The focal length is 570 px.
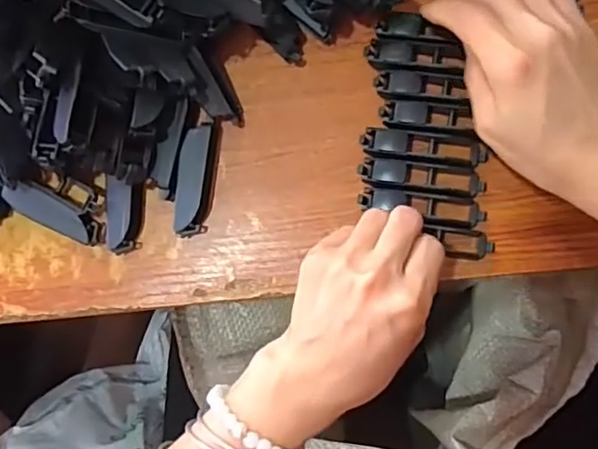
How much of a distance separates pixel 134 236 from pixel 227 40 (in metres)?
0.142

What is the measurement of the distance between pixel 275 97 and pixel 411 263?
0.151 metres

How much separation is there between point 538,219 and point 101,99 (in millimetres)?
271

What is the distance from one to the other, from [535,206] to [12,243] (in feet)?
1.104

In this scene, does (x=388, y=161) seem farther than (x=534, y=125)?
Yes

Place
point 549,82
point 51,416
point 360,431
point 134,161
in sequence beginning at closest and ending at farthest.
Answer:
1. point 549,82
2. point 134,161
3. point 51,416
4. point 360,431

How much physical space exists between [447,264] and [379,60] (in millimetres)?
134

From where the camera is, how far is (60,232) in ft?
1.208

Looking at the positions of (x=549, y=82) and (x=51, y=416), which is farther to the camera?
(x=51, y=416)

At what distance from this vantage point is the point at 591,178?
0.282 metres

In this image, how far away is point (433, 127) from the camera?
348mm

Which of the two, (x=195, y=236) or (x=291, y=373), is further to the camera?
(x=195, y=236)

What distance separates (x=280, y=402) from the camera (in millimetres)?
297

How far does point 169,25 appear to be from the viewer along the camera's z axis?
317 mm

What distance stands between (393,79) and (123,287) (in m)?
0.216

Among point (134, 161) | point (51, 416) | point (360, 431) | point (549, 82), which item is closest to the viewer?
point (549, 82)

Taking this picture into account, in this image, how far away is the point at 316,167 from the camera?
0.371 meters

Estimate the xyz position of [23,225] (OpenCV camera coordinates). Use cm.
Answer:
(-18.3, 0.1, 38.1)

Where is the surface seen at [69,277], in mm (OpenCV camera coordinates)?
(-150, 34, 376)

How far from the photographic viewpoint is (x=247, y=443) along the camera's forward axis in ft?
0.956

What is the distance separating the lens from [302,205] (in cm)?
37.0

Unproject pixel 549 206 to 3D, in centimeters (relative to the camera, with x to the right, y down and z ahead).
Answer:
(15.3, -1.1, 35.0)

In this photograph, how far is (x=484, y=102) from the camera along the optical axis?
303mm
